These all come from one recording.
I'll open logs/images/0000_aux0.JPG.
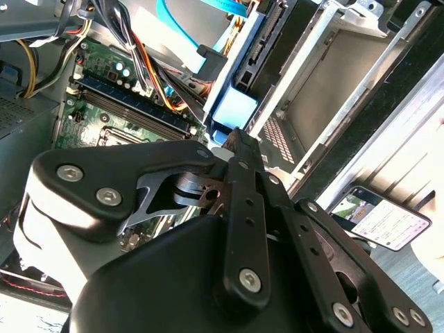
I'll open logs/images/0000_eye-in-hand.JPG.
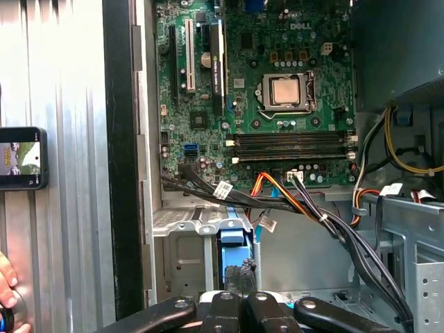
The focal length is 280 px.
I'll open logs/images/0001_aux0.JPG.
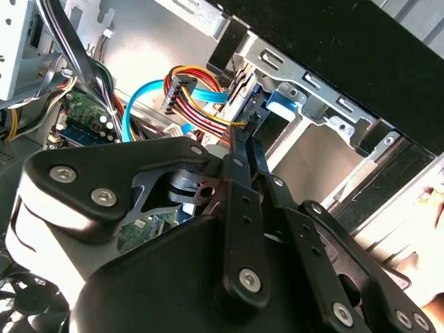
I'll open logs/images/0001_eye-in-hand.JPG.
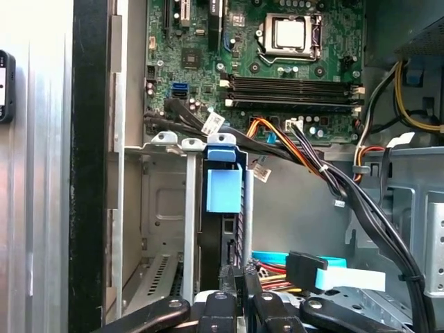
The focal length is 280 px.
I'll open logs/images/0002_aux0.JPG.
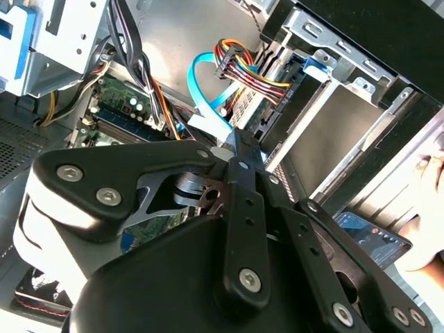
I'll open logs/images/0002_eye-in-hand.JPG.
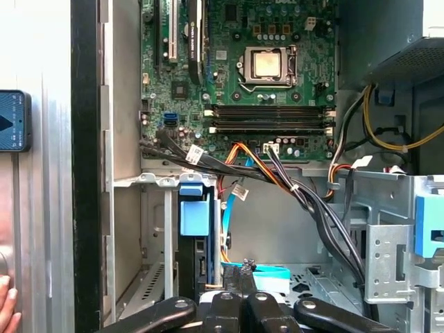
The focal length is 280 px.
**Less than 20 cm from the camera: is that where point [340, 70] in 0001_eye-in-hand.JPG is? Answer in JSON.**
{"result": false}

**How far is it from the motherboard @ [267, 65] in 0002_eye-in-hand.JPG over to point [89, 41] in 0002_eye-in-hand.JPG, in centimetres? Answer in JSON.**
{"result_cm": 21.6}

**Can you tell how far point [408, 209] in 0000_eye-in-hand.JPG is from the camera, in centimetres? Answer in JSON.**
{"result_cm": 25.1}

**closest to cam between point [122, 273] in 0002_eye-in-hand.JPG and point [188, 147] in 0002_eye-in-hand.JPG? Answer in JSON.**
{"result": "point [122, 273] in 0002_eye-in-hand.JPG"}

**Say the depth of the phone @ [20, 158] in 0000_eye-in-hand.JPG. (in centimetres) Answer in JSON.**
{"result_cm": 33.9}

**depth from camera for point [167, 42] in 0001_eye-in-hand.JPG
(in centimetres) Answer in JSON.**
{"result_cm": 29.8}

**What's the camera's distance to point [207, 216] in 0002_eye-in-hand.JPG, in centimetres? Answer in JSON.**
{"result_cm": 20.9}

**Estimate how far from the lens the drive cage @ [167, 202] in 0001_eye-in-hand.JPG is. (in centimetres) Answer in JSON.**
{"result_cm": 31.7}

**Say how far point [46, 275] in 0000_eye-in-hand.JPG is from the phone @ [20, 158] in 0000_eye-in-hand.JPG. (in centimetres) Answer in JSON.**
{"result_cm": 15.4}

